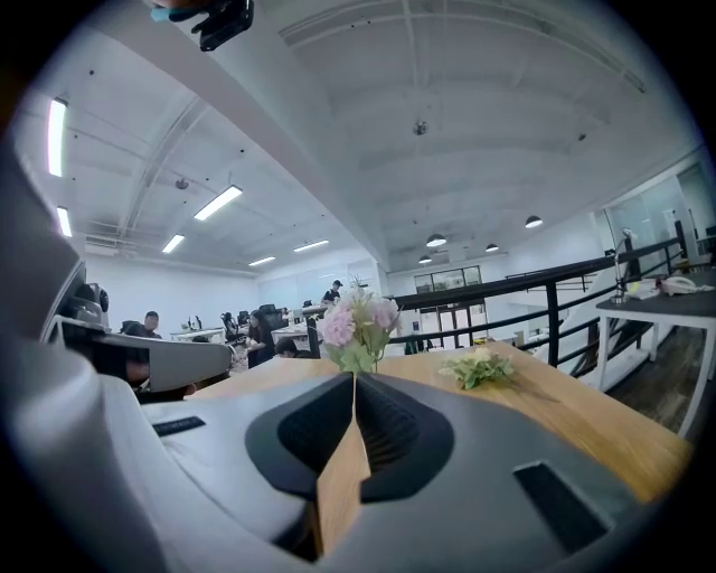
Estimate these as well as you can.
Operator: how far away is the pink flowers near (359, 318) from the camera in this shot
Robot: ~21.8 centimeters.
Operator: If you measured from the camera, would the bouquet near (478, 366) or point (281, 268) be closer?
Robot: The bouquet near (478, 366).
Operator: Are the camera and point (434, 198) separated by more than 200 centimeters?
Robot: Yes.
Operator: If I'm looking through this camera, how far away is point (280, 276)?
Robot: ~605.8 centimeters.
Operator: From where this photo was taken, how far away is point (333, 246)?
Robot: ~568.5 centimeters.
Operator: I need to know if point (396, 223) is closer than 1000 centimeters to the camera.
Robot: Yes.
